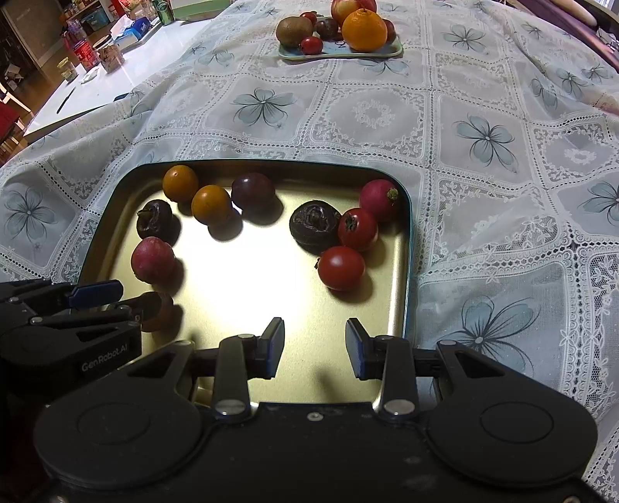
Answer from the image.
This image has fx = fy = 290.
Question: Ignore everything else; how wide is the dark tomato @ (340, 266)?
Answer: Best guess: 3.5 cm.

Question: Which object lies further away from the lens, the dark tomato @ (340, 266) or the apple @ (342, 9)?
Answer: The apple is further.

